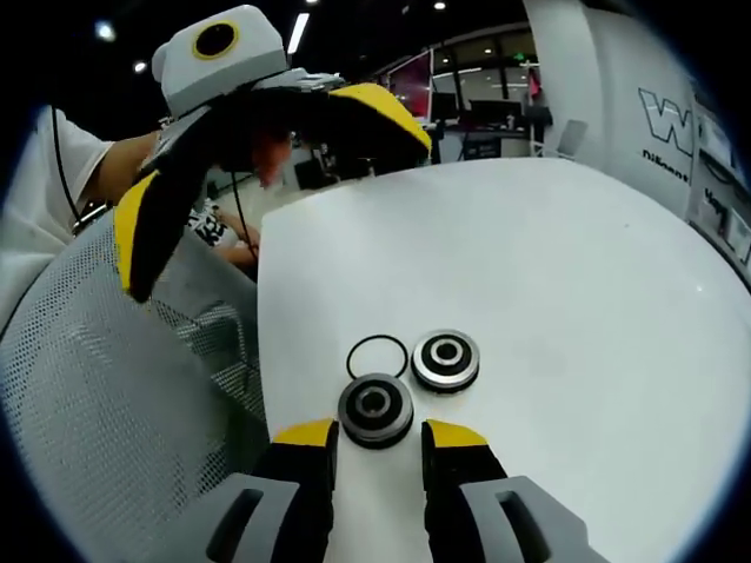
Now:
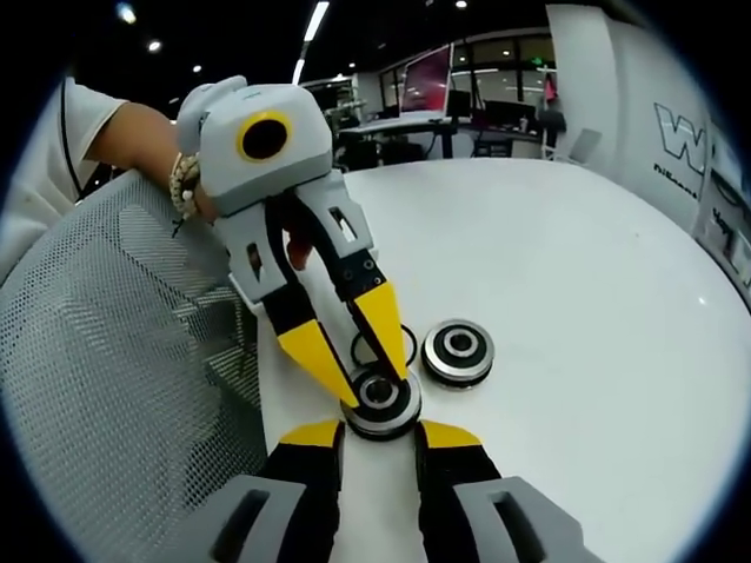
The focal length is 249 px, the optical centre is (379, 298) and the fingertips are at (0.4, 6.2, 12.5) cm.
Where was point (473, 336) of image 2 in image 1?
[458, 344]
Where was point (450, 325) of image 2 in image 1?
[436, 336]
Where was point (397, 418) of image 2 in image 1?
[390, 425]
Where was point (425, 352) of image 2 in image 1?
[414, 363]
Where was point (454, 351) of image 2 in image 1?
[441, 360]
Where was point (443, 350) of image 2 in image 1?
[430, 360]
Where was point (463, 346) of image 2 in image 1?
[449, 355]
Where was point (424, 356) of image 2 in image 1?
[413, 366]
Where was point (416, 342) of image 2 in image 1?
[406, 353]
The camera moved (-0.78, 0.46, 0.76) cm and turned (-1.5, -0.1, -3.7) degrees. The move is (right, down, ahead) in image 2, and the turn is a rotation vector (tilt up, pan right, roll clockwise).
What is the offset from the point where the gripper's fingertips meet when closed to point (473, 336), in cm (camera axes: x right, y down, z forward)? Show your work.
Match in image 1: (458, 344)
Lens distortion: too large to triangulate
Depth by eye: about 13.8 cm
Right of the camera: about 5.5 cm
Down from the camera: about 2.2 cm
Offset = (right, down, depth) - fingertips = (5.5, 2.2, 13.8) - (0.4, 6.2, 12.5) = (5.1, -4.0, 1.3) cm
Between the fingers? no
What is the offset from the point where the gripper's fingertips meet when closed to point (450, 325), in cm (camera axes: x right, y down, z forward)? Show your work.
Match in image 1: (436, 336)
Lens distortion: small
Corrected for the turn = (436, 336) rotated by (1.5, 0.1, 3.7) degrees = (434, 333)
Parallax in x = 434 - 450 = -16 px
Pixels from centre = 434 - 379 = 55 px
Depth = (focal length * move right - pixels from centre * move ahead) / parallax = (249 * (-0.78) - 55 * 0.76) / (-16) = (-194.22 - 41.8) / (-16) = -236.02 / (-16) = 14.8 cm
Right of the camera = (x - centre x) * depth / focal length = (450 - 379) * 14.8 / 249 = 4.2 cm
Down from the camera = (y - centre y) * depth / focal length = (325 - 298) * 14.8 / 249 = 1.6 cm
Offset = (right, down, depth) - fingertips = (4.2, 1.6, 14.8) - (0.4, 6.2, 12.5) = (3.8, -4.6, 2.3) cm
Between the fingers? no
